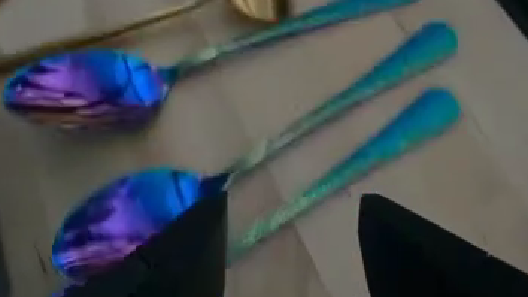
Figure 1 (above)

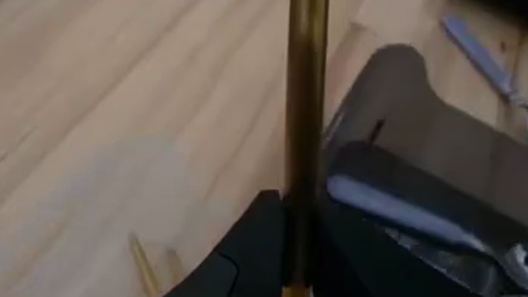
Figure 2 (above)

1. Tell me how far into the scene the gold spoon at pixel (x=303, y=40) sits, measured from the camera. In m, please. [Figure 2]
0.097 metres
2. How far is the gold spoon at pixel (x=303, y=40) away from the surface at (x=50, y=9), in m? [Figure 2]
0.305 metres
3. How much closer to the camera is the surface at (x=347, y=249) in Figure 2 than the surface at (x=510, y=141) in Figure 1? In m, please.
0.138 metres
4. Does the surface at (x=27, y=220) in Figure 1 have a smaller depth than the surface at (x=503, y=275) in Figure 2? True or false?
True
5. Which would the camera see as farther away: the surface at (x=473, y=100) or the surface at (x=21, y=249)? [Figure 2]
The surface at (x=473, y=100)
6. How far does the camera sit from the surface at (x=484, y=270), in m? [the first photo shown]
0.070 metres
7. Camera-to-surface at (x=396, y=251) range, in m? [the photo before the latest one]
0.086 metres
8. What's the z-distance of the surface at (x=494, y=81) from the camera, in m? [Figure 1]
0.227 metres
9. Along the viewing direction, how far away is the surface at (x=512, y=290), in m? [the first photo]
0.064 metres
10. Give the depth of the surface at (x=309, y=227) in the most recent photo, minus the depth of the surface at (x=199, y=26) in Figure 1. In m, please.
-0.134 metres
